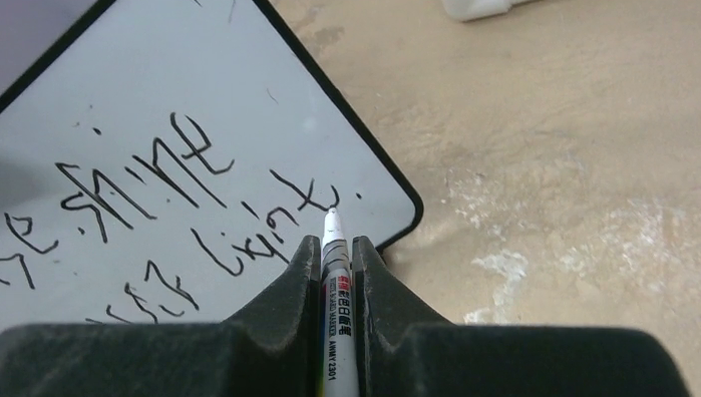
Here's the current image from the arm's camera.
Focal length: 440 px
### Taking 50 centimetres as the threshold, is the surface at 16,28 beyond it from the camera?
Yes

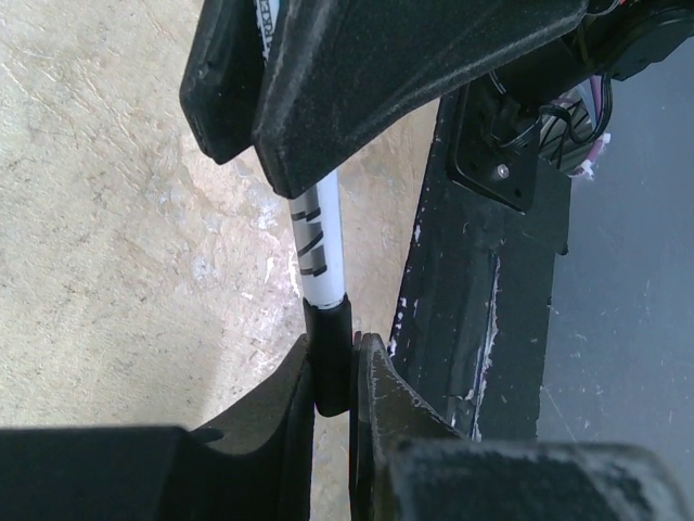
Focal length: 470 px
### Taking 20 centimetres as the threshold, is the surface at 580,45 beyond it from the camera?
Yes

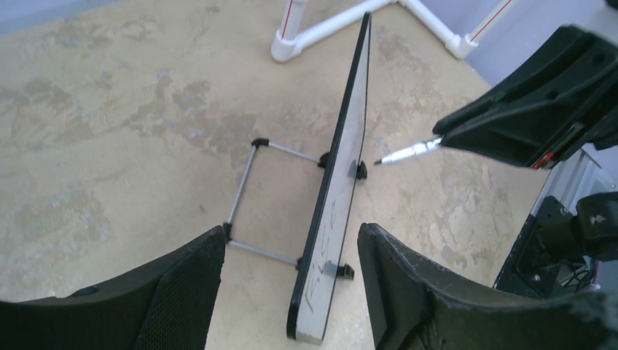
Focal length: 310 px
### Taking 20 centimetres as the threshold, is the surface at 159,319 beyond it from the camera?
No

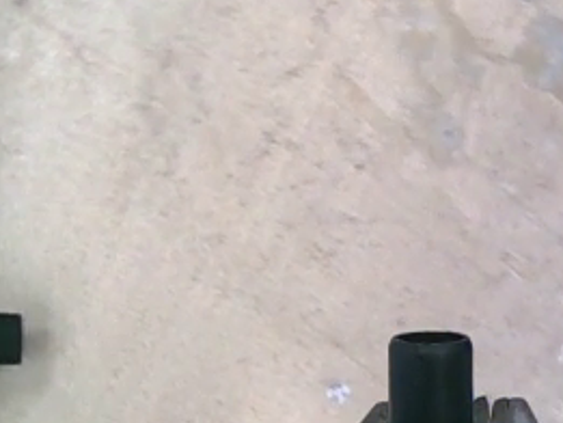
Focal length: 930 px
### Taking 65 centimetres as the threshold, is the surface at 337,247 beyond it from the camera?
No

